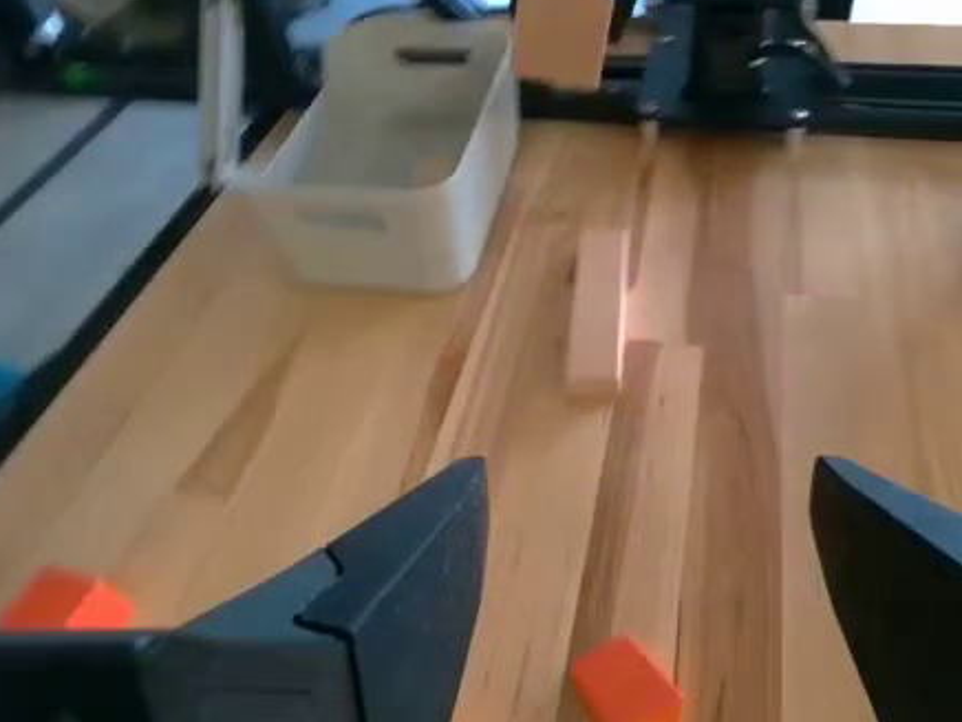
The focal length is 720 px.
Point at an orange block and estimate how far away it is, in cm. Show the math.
Location: (632, 696)
Endpoints: (589, 716), (663, 673)
Size in pixels = sqrt((663 - 589)^2 + (716 - 673)^2) = 86 px
Physical size ≈ 3.3 cm
Distance from the camera = focal length * physical size / size in pixels = 720 * 3.3 / 86 = 27.6 cm
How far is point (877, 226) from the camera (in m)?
0.464
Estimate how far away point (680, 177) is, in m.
0.507
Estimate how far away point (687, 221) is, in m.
0.476
